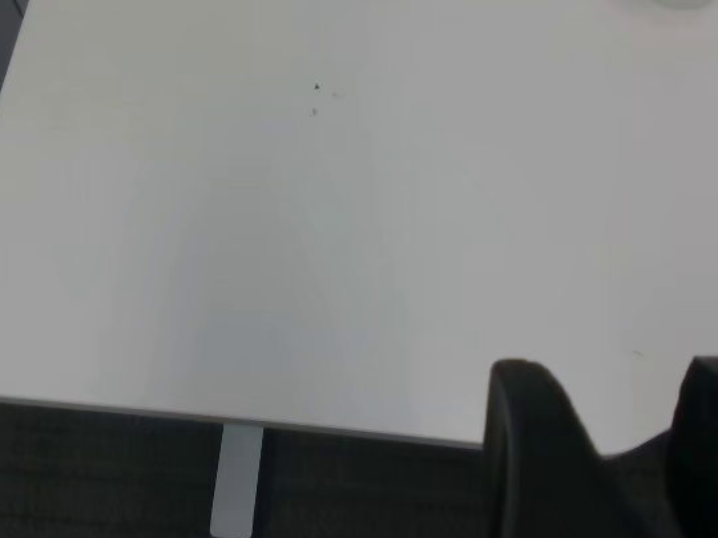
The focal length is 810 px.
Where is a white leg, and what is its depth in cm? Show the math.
Location: (232, 521)
Endpoints: (216, 480), (257, 484)
Size in pixels = √((257 − 216)² + (484 − 480)²) = 41 px
True size ≈ 6.5 cm
Distance from the camera = focal length × true size ÷ size in pixels = 810 × 6.5 ÷ 41 = 128.4 cm
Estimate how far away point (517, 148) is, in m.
0.542
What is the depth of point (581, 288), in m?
0.498
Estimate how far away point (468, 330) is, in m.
0.489
